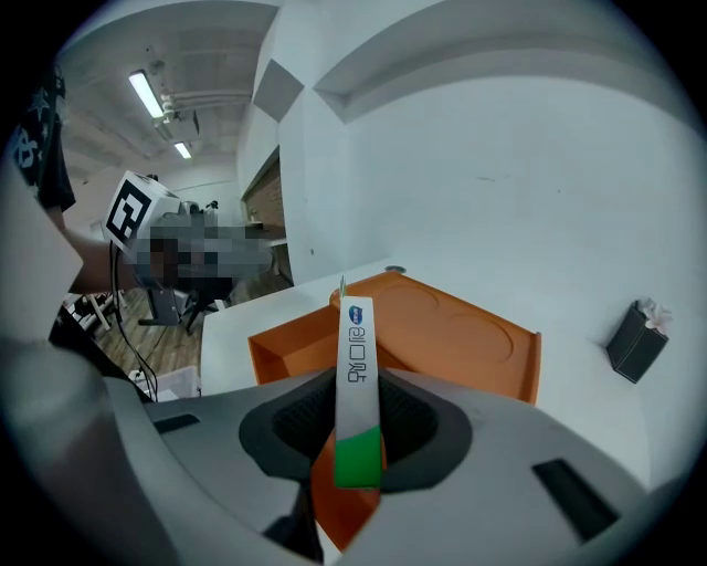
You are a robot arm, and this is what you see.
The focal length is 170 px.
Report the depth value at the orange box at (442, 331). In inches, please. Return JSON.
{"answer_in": 8.1}

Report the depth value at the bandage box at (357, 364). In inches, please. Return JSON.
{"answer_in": 3.8}

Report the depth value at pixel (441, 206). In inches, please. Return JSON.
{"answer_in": 18.8}

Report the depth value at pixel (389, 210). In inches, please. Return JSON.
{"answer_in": 25.3}

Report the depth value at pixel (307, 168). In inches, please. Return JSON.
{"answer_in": 26.5}

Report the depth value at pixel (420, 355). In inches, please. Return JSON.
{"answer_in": 6.9}

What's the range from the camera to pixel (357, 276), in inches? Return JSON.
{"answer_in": 21.4}

